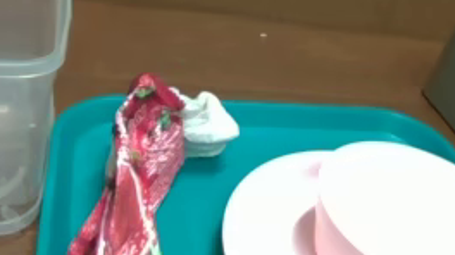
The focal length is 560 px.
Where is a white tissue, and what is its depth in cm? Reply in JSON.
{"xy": [207, 121], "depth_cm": 37.0}
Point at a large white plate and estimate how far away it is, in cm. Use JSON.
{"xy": [283, 248], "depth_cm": 32.1}
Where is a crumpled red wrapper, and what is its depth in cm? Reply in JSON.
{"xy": [128, 205], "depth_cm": 30.1}
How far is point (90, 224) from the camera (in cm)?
28.4
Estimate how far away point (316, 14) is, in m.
0.651
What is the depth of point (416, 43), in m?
0.669
